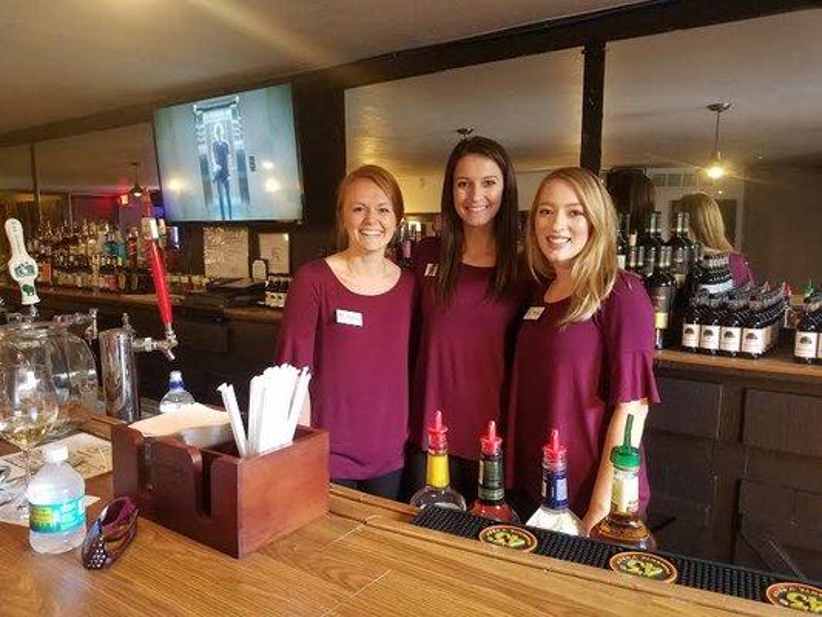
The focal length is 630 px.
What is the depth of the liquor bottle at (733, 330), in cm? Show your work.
Opposite edges: (736, 297), (728, 356)
Real size: about 19.9 cm
Size in the image = sqrt((736 - 728)^2 + (356 - 297)^2) = 60 px
Distance = focal length * real size / size in the image = 630 * 19.9 / 60 = 208.9 cm
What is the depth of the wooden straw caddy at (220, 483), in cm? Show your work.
Opposite edges: (113, 489), (329, 493)
Real size: about 29.2 cm
Size in the image = sqrt((329 - 113)^2 + (493 - 489)^2) = 216 px
Distance = focal length * real size / size in the image = 630 * 29.2 / 216 = 85.2 cm
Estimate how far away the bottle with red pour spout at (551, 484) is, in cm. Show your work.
Opposite edges: (557, 429), (535, 527)
Real size: about 14.0 cm
Size in the image = sqrt((557 - 535)^2 + (527 - 429)^2) = 100 px
Distance = focal length * real size / size in the image = 630 * 14.0 / 100 = 88.2 cm
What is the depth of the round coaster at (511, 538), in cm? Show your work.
Opposite edges: (480, 531), (537, 543)
Real size: about 7.8 cm
Size in the image = sqrt((537 - 480)^2 + (543 - 531)^2) = 58 px
Distance = focal length * real size / size in the image = 630 * 7.8 / 58 = 84.7 cm
